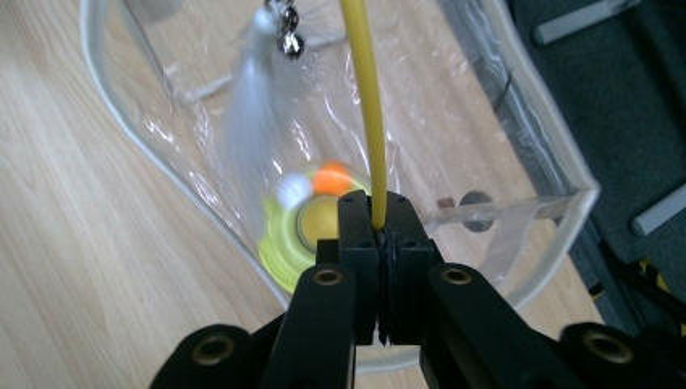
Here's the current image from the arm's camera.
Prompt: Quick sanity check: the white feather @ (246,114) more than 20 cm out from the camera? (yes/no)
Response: yes

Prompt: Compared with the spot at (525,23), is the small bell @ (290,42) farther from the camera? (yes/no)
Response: no

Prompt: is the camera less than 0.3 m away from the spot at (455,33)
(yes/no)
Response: no

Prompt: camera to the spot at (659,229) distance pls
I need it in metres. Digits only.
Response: 1.319

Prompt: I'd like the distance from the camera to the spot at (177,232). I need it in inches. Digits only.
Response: 13.4

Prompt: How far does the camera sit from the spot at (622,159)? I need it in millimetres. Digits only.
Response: 1314

